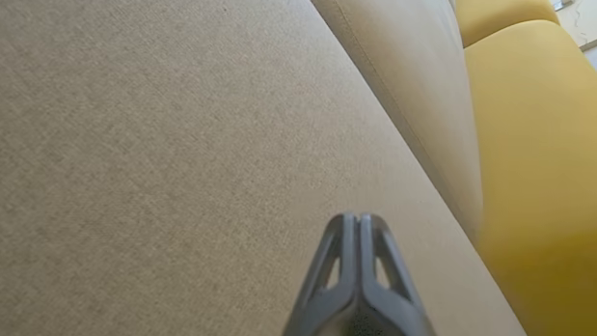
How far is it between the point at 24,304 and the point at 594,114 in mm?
1167

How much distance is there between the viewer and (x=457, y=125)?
876 mm

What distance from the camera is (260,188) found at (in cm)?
25.4

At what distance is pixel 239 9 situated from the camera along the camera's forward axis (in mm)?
314

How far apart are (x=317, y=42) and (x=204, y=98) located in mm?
188

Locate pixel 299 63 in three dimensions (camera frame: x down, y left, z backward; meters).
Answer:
(-0.077, -0.002, -0.352)

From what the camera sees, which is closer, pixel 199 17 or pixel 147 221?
pixel 147 221

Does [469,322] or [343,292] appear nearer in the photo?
[343,292]

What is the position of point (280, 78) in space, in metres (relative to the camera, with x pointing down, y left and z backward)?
(-0.059, 0.011, -0.318)

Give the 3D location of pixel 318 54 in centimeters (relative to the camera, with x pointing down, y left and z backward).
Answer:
(-9.4, -1.8, -39.4)

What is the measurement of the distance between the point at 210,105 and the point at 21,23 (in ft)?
0.29

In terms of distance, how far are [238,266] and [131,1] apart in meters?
0.14

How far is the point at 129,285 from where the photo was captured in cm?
17.9

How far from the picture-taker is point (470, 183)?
32.64 inches

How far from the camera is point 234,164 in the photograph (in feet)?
0.81

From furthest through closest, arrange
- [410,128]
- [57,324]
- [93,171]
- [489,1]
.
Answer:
1. [489,1]
2. [410,128]
3. [93,171]
4. [57,324]

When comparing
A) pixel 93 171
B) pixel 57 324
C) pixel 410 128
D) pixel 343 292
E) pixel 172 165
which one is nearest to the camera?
pixel 343 292

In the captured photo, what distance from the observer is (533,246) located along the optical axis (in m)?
0.81

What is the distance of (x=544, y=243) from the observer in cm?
80.6

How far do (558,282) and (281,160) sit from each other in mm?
738

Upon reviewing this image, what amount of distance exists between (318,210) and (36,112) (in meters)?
0.16

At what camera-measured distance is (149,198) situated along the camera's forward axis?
0.20 metres

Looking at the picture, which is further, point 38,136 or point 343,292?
point 38,136
